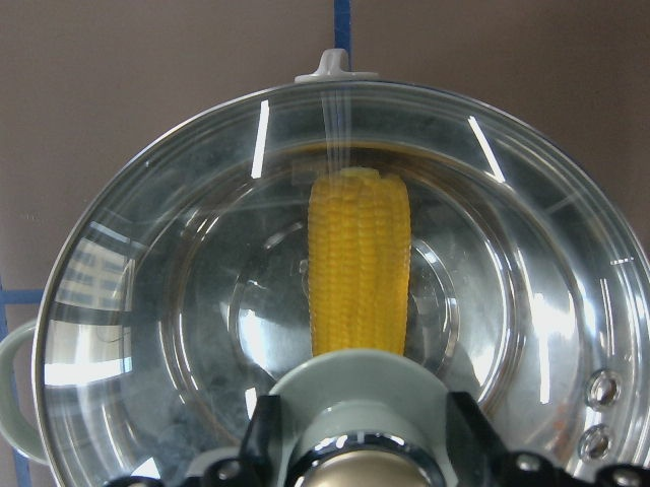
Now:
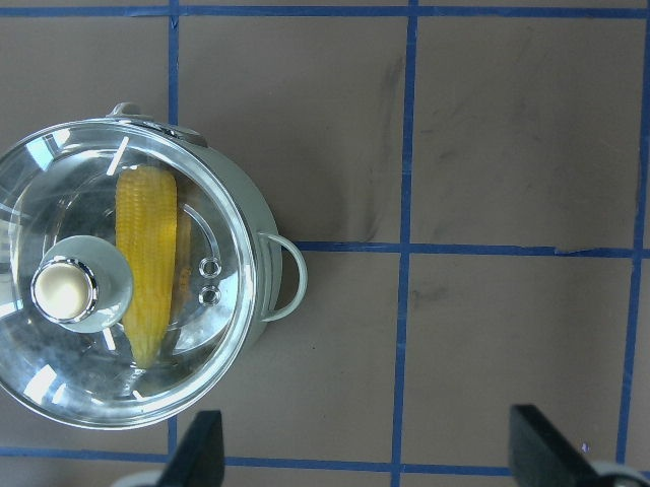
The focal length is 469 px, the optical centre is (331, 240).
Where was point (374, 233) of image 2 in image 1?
out of view
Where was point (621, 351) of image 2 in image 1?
out of view
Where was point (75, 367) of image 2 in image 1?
out of view
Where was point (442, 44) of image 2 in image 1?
out of view
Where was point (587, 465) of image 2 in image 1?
on the gripper
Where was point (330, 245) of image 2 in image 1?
hidden
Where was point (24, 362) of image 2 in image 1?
out of view
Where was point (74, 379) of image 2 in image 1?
out of view
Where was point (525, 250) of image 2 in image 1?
out of view
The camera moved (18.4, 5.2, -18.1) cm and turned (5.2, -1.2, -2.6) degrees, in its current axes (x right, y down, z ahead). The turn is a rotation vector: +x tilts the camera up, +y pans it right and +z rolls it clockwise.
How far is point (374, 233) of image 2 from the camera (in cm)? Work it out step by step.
Match in image 1: out of view, so can't triangulate
Depth ≈ 48.6 cm
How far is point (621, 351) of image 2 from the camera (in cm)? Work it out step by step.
Match in image 1: out of view, so can't triangulate
Depth ≈ 48.6 cm
